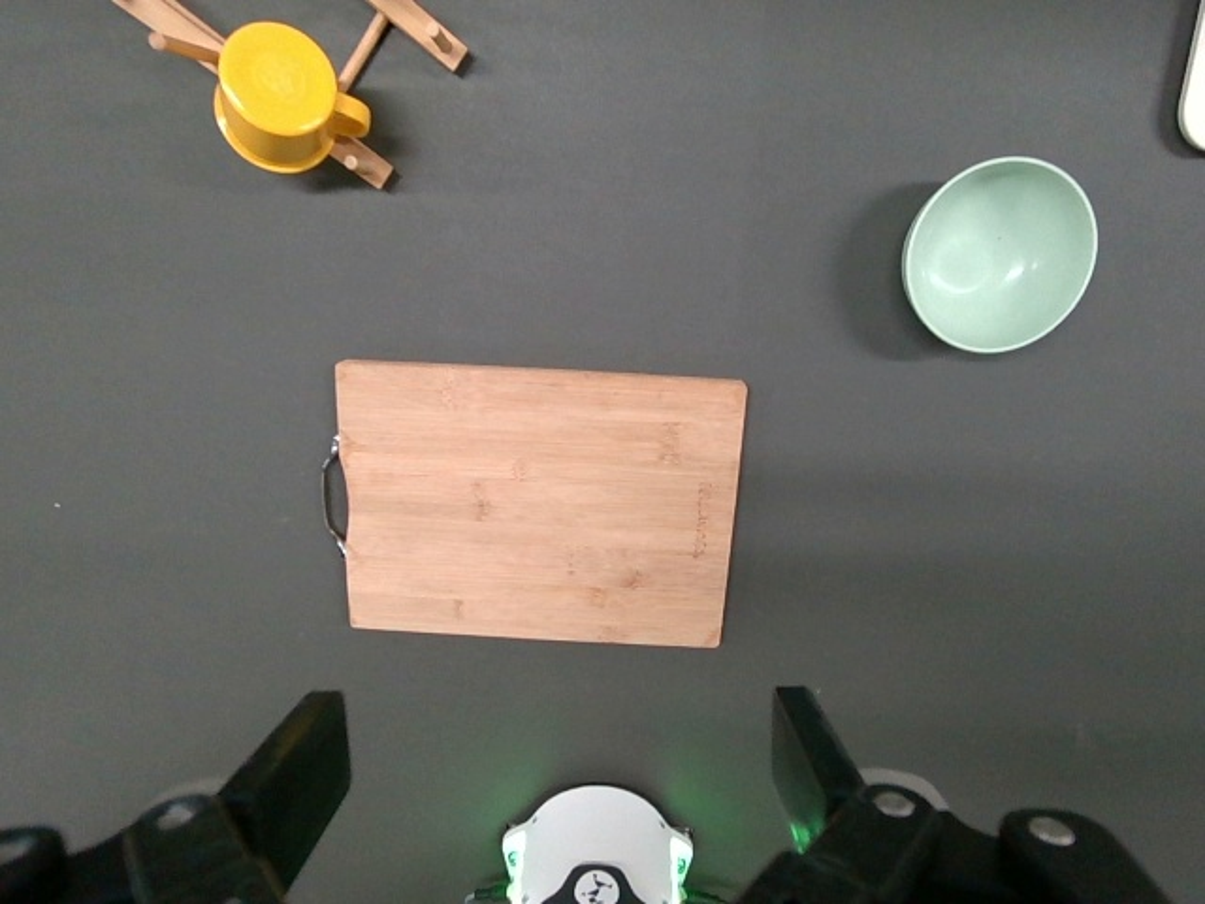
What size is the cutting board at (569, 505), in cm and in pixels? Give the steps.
Physical size ~ 32.5 cm
Edges: (348, 493), (733, 514)
Size in pixels = sqrt((733 - 348)**2 + (514 - 493)**2) = 386 px
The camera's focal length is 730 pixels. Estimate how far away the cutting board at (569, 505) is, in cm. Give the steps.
Distance from the camera = focal length * physical size / size in pixels = 730 * 32.5 / 386 = 61.5 cm
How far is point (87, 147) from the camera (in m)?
0.555
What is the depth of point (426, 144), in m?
0.550
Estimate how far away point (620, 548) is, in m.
0.624
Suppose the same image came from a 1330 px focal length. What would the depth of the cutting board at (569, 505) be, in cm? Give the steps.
Distance from the camera = focal length * physical size / size in pixels = 1330 * 32.5 / 386 = 112.0 cm
